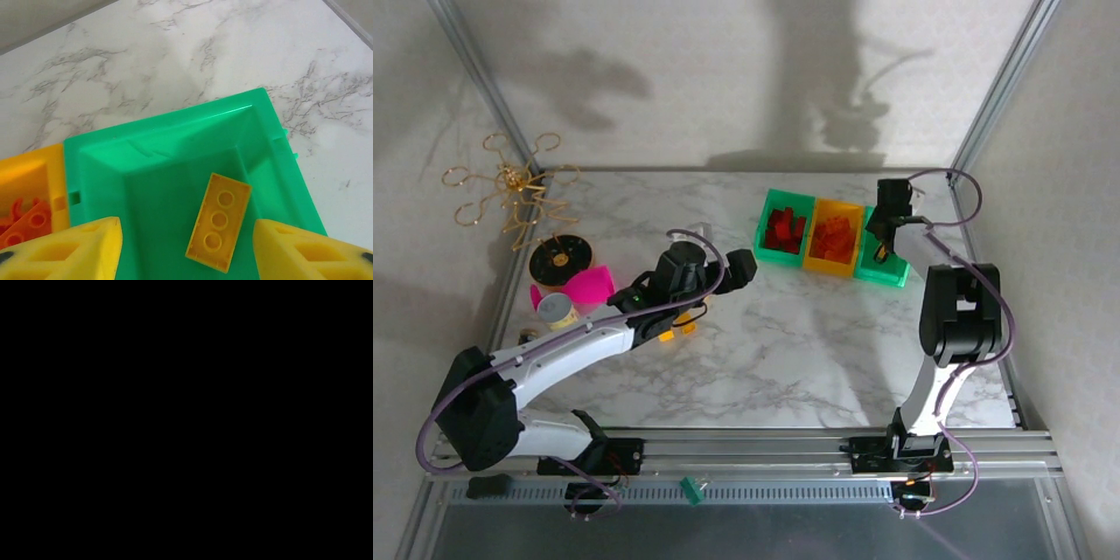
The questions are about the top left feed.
fingertips to the yellow brick seen at (221,219) along approach axis: 5.9 centimetres
the yellow brick seen at (221,219) L/R: right
